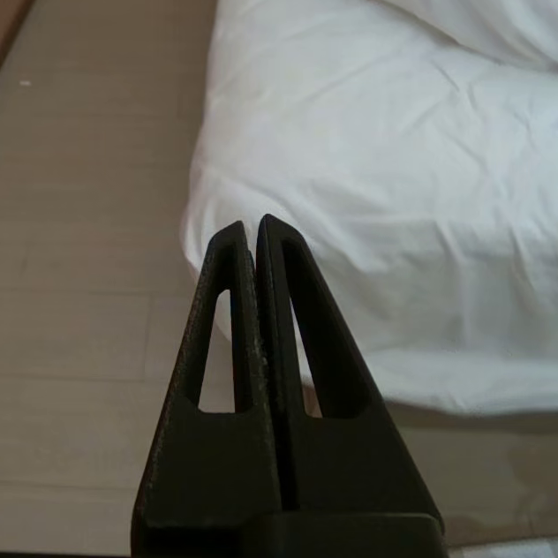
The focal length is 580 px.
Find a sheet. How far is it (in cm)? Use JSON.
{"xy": [524, 209], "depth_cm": 56.0}
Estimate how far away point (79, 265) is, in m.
1.248
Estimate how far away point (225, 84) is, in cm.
70.7
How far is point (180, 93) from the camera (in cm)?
163.3
